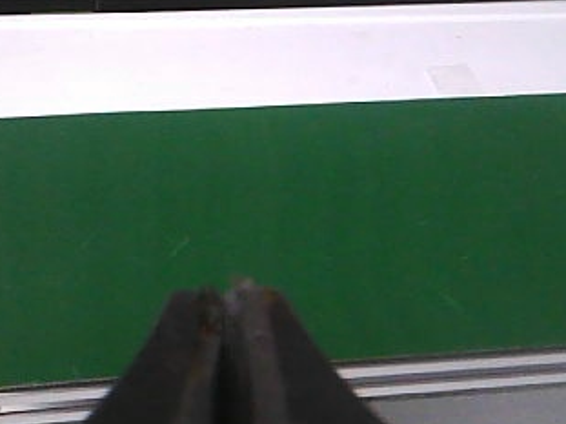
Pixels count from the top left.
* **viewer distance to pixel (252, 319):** 10.6 centimetres
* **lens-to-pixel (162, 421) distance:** 8.3 centimetres
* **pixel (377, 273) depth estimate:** 36.0 centimetres
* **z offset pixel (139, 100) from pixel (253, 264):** 17.5 centimetres
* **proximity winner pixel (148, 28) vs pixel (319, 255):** pixel (319, 255)
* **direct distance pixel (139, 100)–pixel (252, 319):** 44.3 centimetres
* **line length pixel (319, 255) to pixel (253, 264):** 2.7 centimetres
